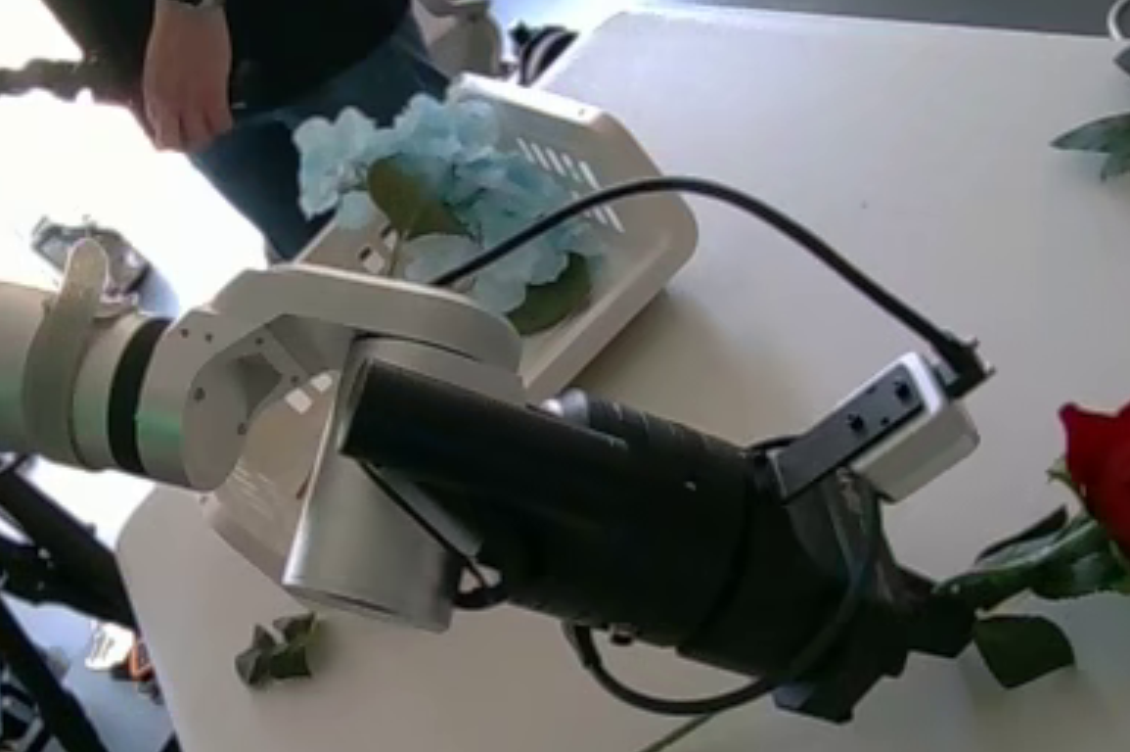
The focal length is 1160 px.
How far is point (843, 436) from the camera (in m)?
0.421
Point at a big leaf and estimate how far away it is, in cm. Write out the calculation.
Location: (1017, 650)
Edges: (984, 658), (1061, 629)
Size in the image = sqrt((1061 - 984)**2 + (658 - 629)**2) = 82 px
Physical size ~ 3.2 cm
Distance = focal length * physical size / size in the image = 1160 * 3.2 / 82 = 45.3 cm
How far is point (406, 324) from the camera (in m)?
0.415
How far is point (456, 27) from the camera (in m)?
2.020
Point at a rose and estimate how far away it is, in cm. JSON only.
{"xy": [1122, 474], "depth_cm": 43.9}
